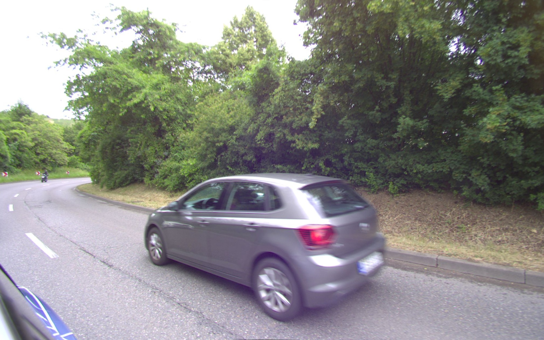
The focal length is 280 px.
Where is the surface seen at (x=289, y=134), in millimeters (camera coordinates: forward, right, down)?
(8405, 641, -995)

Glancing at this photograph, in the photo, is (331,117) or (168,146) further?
(168,146)

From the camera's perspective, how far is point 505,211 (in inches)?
218

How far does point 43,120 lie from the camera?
2181 inches

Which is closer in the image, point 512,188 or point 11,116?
point 512,188

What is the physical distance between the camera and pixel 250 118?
1001cm

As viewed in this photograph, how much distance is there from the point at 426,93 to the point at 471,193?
2605mm

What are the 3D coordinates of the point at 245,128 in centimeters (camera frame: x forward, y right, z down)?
(994, -78, -140)

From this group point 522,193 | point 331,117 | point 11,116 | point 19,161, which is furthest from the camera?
point 11,116

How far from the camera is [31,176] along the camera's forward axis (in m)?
41.2

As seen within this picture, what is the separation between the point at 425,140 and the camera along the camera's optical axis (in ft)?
20.6

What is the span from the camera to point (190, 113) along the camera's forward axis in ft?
50.9

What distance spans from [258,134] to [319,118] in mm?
3033

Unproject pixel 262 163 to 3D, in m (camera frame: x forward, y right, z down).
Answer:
(10.66, -0.21, -0.19)

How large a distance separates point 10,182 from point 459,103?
45108 mm

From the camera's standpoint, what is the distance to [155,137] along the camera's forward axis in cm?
1536

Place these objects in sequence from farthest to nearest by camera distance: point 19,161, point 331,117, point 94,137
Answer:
1. point 19,161
2. point 94,137
3. point 331,117

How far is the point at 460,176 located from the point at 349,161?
306 cm

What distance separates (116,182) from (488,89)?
2189cm

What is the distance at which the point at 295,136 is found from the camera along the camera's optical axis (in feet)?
25.8

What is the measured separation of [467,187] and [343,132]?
123 inches

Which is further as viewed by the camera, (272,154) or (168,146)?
(168,146)

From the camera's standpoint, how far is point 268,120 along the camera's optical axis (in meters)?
9.03
